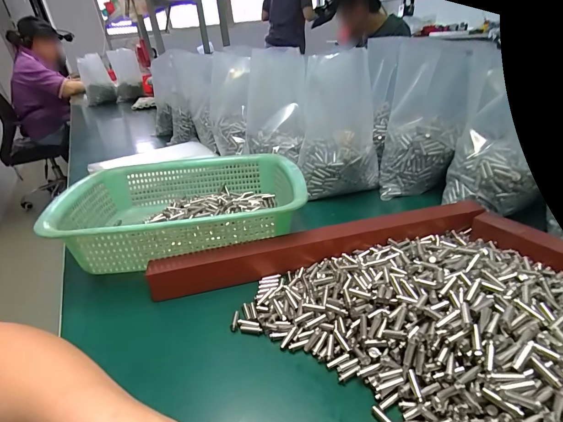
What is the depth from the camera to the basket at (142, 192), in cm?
43.8
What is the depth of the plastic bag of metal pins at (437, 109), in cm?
48.7
